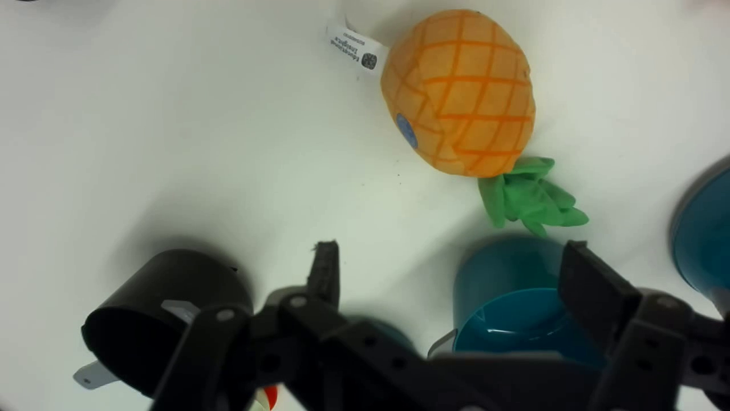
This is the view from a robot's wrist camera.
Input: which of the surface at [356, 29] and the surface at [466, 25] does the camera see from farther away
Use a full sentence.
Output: Comparing how far the surface at [356, 29] and the surface at [466, 25] are from the camera, the farther is the surface at [356, 29].
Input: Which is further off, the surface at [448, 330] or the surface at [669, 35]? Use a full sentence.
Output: Comparing the surface at [448, 330] with the surface at [669, 35], the object at greater depth is the surface at [448, 330].
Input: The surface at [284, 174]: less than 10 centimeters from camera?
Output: No
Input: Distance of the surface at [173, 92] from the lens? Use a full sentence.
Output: The camera sees the surface at [173, 92] at a depth of 33.0 centimeters.
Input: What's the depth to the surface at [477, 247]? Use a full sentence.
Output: The estimated depth of the surface at [477, 247] from the camera is 35.4 centimeters.
